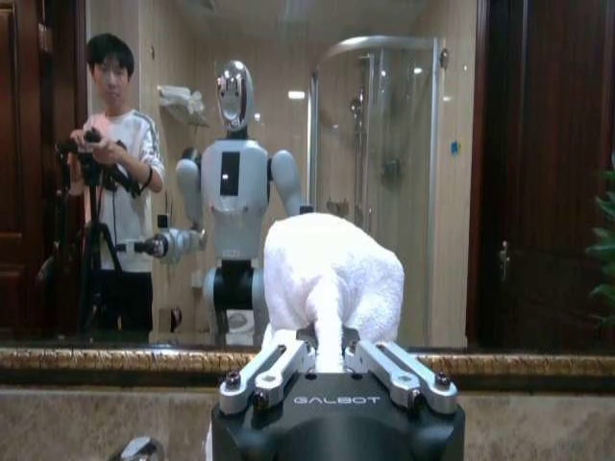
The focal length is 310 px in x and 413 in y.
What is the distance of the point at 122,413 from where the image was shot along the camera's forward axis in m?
0.46

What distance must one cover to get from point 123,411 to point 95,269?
120.9 cm

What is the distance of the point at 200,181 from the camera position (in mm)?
1259

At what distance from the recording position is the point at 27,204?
1.62m

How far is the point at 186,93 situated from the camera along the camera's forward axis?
1989mm

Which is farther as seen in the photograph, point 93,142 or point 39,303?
point 39,303

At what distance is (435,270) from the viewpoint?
2.04 metres

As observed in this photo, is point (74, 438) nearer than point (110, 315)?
Yes

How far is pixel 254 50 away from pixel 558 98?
1976 millimetres

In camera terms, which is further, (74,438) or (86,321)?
(86,321)

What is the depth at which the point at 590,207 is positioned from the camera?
1069mm

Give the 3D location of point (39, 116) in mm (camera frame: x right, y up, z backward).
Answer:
(-1401, 458, -1616)

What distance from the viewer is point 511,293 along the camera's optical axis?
148.0cm

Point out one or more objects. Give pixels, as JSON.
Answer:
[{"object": "bunched towel", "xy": [332, 274]}]

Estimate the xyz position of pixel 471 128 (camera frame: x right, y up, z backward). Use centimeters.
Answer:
(86.4, 42.2, -164.3)

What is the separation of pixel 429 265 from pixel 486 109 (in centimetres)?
90.2

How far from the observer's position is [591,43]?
3.404 feet

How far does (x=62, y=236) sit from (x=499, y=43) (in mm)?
2185
